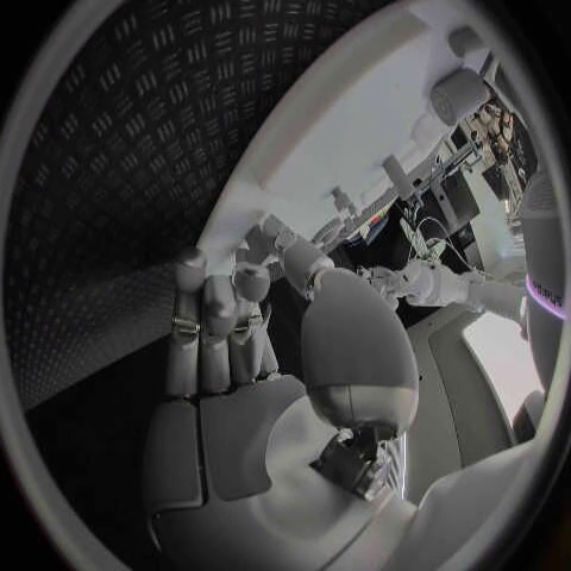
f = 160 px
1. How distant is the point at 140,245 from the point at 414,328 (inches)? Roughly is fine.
134 inches
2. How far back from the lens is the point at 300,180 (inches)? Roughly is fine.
3 inches
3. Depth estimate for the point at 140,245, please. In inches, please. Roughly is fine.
3 inches
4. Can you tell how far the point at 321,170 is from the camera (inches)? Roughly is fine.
3 inches
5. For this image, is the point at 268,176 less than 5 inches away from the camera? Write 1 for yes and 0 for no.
1
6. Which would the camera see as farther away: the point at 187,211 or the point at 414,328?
the point at 414,328
